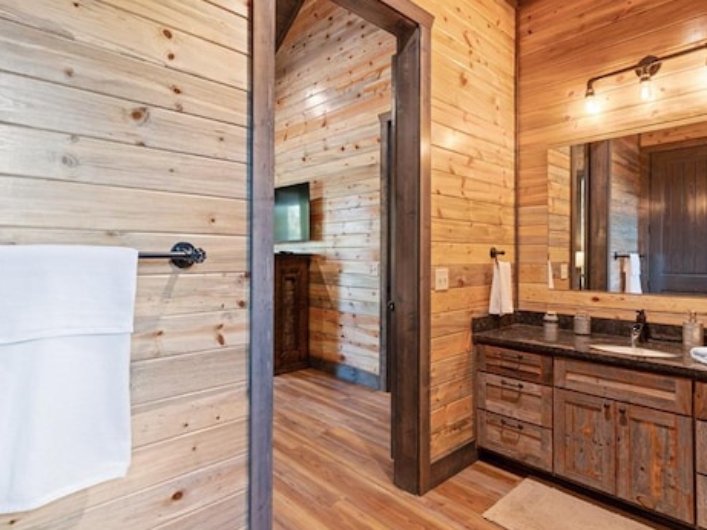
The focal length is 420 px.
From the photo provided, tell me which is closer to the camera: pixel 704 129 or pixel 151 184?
pixel 151 184

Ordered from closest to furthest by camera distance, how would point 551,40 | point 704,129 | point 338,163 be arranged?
1. point 704,129
2. point 551,40
3. point 338,163

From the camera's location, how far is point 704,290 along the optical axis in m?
2.27

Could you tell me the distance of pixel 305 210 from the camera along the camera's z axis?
4.71 m

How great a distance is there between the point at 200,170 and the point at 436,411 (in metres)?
1.82

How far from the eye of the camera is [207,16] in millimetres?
1397

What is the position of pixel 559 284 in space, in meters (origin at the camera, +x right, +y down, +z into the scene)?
(1.37, 0.13, 2.80)

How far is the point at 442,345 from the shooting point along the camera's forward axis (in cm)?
244

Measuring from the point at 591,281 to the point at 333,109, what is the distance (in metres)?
3.00

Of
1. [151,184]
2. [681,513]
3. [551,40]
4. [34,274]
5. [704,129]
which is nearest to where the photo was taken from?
[34,274]

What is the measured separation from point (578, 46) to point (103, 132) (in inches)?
111

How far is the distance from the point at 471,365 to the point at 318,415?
1410mm

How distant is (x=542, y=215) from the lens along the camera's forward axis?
9.35 feet

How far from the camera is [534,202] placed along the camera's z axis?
2883 millimetres

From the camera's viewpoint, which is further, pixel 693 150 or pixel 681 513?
pixel 693 150

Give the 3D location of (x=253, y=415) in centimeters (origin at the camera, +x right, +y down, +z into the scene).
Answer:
(-36, 55, 151)

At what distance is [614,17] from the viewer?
2550 millimetres

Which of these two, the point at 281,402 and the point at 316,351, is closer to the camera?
the point at 281,402

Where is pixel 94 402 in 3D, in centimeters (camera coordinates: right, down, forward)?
(-70, 37, 112)

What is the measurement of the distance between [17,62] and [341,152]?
3.41 meters

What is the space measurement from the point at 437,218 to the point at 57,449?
1.93 meters

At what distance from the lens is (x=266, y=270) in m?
1.54

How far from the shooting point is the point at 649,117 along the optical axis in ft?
8.05
